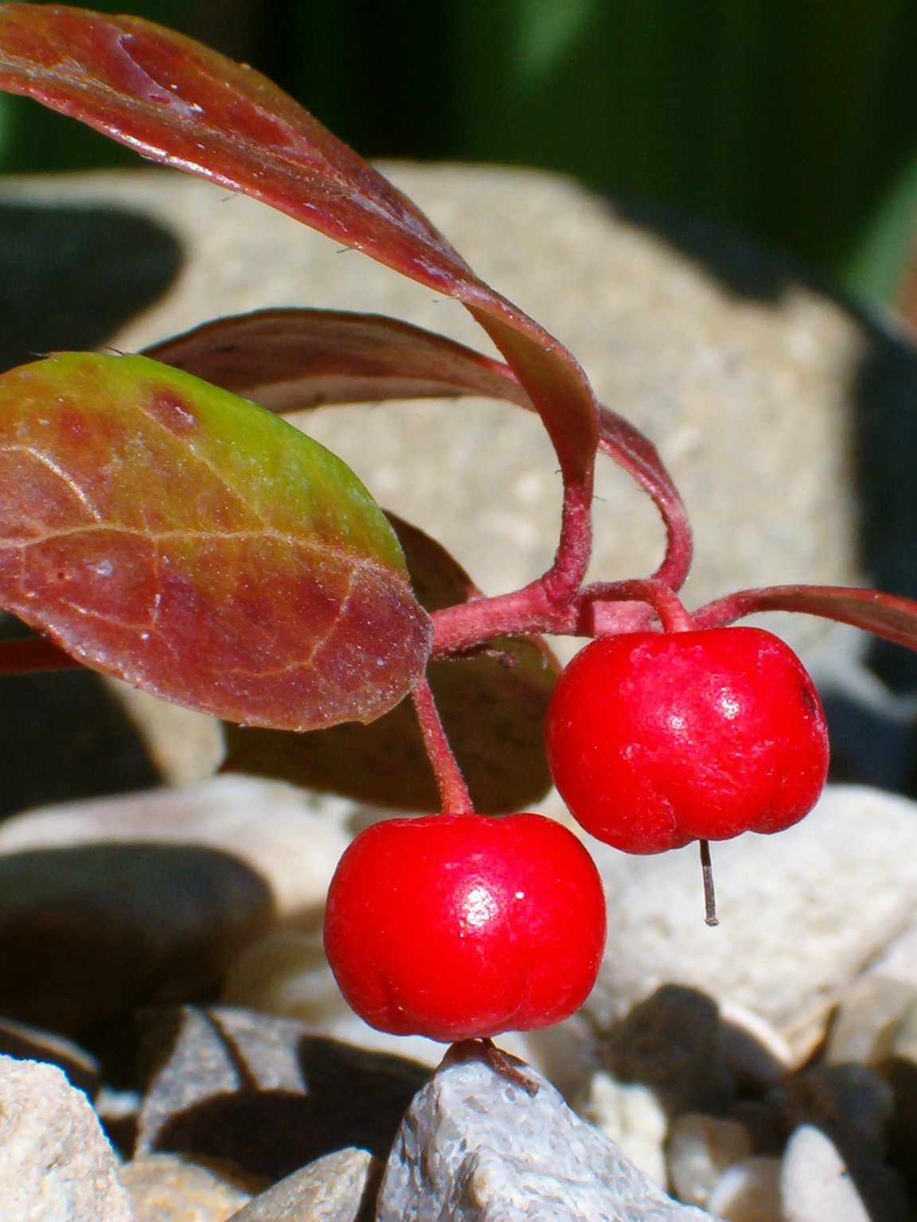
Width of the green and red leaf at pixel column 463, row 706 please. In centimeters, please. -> 1.4 centimeters
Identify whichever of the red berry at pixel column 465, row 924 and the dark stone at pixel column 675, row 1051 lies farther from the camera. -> The dark stone
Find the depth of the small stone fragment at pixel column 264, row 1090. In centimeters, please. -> 8.2 centimeters
